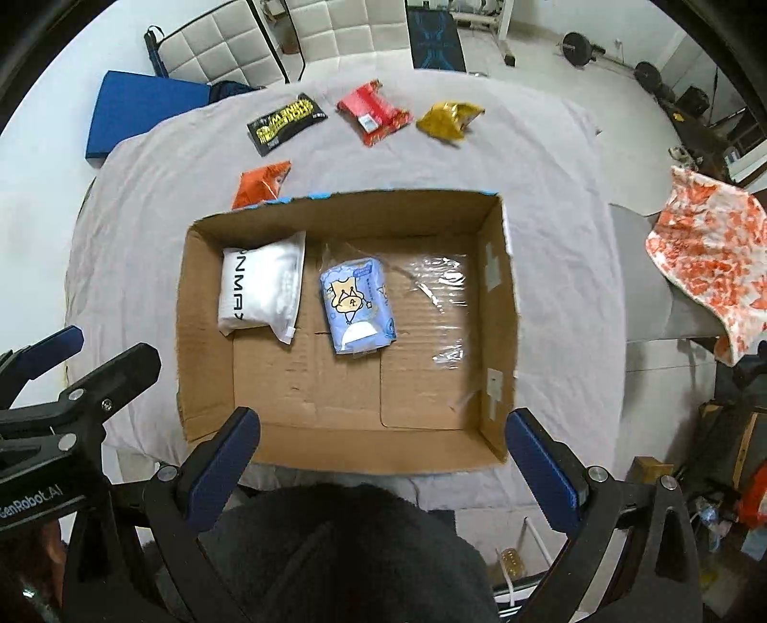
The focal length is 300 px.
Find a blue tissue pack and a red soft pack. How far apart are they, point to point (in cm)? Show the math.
Blue tissue pack: at (358, 310), depth ≈ 33.1 cm
Red soft pack: at (377, 118), depth ≈ 36.3 cm
Gap in the image plane ≈ 29.3 cm
Depth gap = 36.3 - 33.1 = 3.2 cm
Total distance = √(gap in the image plane² + depth gap²) = √(29.3² + 3.2²) = 29.5 cm
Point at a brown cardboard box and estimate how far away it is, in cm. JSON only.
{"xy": [392, 409], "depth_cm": 34.6}
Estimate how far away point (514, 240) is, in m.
0.351
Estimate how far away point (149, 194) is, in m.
0.424
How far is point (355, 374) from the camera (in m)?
0.356
